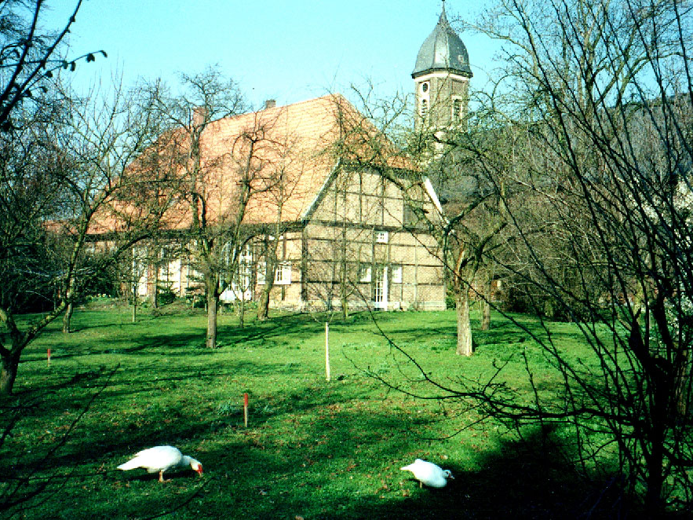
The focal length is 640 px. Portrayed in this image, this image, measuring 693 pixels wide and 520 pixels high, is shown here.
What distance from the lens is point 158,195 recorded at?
1239 cm

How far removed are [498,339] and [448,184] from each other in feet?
18.7

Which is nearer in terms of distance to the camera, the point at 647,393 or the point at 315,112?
the point at 647,393

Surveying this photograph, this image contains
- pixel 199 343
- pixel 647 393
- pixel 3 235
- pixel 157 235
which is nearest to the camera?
pixel 647 393

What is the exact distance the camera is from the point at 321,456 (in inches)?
313

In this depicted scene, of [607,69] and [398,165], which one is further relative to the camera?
[398,165]

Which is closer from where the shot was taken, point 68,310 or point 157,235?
point 157,235

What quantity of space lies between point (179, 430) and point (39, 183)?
4837 mm

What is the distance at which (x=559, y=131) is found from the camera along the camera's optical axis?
6880 millimetres

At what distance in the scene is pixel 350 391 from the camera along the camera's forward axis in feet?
39.2

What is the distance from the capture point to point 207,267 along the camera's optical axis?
17121mm

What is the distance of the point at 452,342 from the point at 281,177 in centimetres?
700

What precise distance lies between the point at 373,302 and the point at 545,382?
58.4 feet

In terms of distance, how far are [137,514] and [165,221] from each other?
882cm

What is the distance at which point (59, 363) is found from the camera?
14.6m

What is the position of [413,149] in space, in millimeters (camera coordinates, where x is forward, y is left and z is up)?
(14679, -1526, 2524)

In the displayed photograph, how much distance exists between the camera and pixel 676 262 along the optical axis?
2.08 m

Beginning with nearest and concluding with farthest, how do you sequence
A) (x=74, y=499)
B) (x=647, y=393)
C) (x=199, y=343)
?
(x=647, y=393)
(x=74, y=499)
(x=199, y=343)

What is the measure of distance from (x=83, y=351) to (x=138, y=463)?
11284mm

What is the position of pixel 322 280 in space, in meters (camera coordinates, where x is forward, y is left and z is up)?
(28.32, 1.08, -0.88)

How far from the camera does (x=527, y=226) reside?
10731 millimetres

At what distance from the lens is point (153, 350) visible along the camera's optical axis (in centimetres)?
1741

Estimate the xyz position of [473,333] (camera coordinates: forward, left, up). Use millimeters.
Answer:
(21594, -4272, -2466)
